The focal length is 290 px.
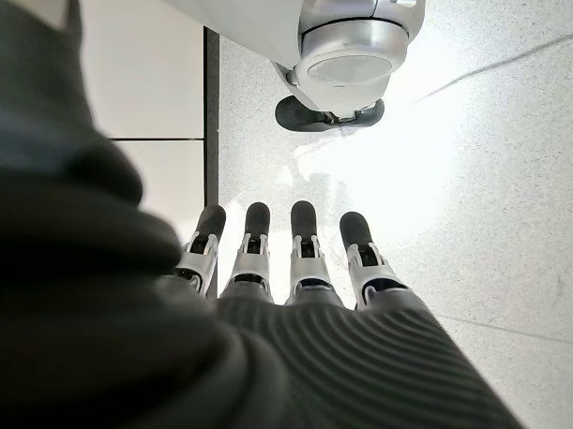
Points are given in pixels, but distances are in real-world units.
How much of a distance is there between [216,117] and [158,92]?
0.500ft

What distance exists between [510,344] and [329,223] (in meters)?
0.364

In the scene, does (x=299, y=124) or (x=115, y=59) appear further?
(x=299, y=124)

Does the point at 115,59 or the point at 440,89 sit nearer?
the point at 115,59

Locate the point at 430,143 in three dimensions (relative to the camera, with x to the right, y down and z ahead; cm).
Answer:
(24.1, -12.0, 51.9)

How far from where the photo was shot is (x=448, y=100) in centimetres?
50.3

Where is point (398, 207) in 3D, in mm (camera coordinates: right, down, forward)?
(197, -14, 547)

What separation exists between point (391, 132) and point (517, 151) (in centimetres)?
18.8

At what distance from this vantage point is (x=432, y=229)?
0.545 m

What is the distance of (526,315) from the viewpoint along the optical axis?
553 mm

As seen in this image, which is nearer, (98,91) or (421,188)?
(98,91)

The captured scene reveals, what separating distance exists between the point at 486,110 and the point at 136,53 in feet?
1.747

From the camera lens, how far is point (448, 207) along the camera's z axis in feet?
1.754

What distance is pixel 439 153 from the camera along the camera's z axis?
0.520m

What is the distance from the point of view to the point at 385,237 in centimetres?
55.9

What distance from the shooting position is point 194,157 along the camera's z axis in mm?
523

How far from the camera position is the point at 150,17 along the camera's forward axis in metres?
0.394

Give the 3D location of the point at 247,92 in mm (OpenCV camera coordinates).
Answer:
(-76, -235, 553)

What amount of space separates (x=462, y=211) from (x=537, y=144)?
0.144 metres

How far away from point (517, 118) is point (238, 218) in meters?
0.493

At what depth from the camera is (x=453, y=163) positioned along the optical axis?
52.0cm
